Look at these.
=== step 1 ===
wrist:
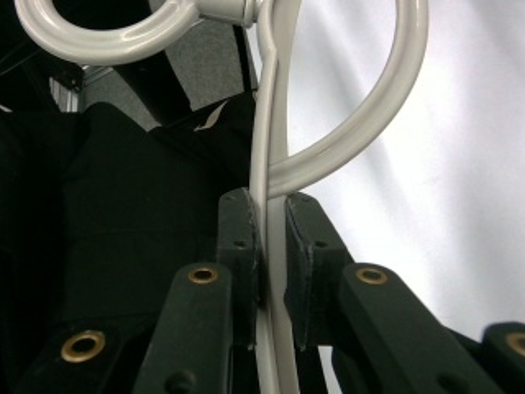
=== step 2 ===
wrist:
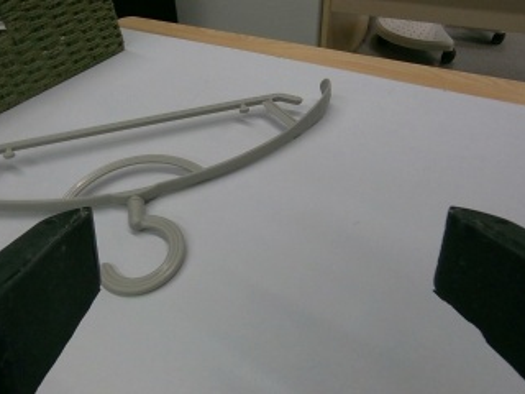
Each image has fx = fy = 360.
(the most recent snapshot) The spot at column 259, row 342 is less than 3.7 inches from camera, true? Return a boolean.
False
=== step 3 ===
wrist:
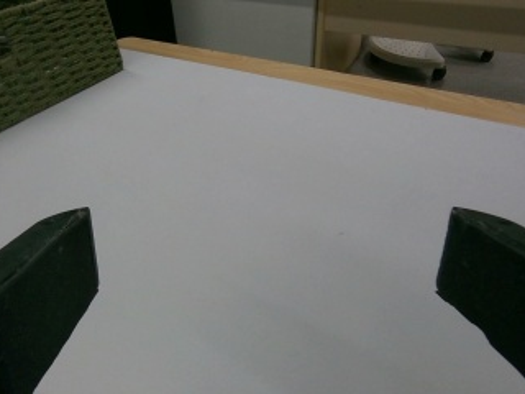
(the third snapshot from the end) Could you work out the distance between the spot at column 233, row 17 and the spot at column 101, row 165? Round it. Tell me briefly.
~9 inches
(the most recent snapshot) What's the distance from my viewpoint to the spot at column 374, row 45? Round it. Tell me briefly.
72 inches or so.
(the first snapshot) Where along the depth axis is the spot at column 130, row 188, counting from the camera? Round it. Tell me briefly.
Roughly 11 inches.
